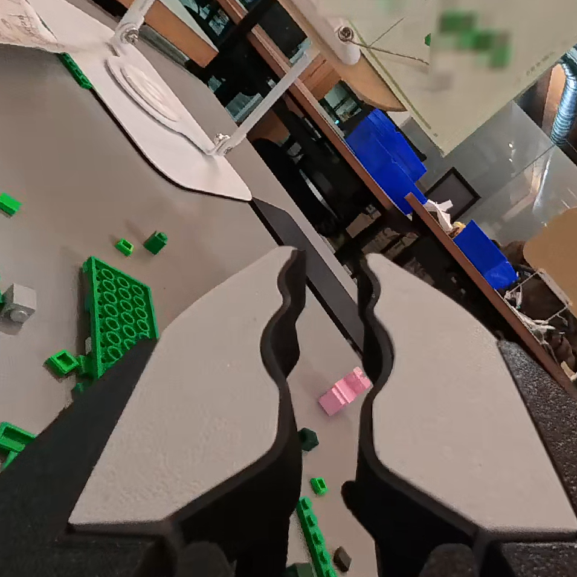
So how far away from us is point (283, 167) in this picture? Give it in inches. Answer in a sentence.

Relative to the camera, point (283, 167) sits at a depth of 96.3 in.

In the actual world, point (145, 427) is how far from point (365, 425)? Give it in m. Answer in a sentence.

The straight-line distance between point (145, 427) and point (365, 425) is 0.034 m.

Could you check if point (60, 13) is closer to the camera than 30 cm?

No.

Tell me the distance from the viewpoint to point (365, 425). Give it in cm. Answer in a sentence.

Relative to the camera, point (365, 425) sits at a depth of 7.6 cm.

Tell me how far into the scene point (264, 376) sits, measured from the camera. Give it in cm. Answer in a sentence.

From the viewpoint of this photo, point (264, 376) is 8.6 cm away.

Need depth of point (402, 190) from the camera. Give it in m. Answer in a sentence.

In this image, the depth of point (402, 190) is roughly 1.853 m.

